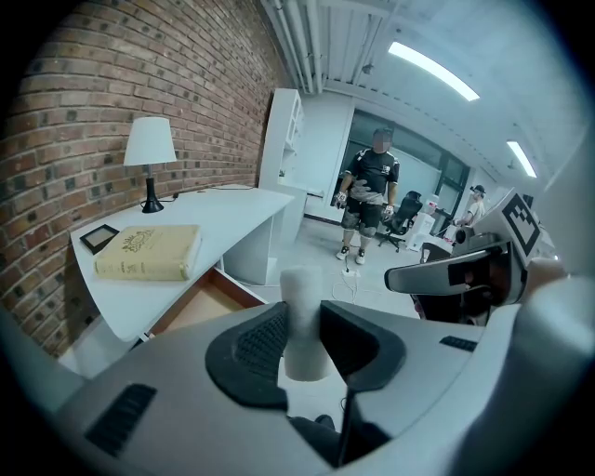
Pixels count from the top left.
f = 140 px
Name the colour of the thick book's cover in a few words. Pale yellow
Am I right that the point at (337,158) is closer to the camera than the point at (184,260), or not? Write 1 for yes and 0 for no. 0
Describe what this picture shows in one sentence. A gripper holds a pale cylindrical object in a room with a brick wall, a desk with a lamp and a book on it, an open drawer, and people in the background.
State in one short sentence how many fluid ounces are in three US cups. Three US cups equal 24 US fluid ounces.
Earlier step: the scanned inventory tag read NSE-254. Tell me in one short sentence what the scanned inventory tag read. The inventory tag read NSE-254.
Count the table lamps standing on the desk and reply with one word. One
How far is the point at (400,135) from where the picture was taken (m)? Round it. 2.39
The drawer seen at (200,302) and the point at (254,244): which is further from the camera? point at (254,244)
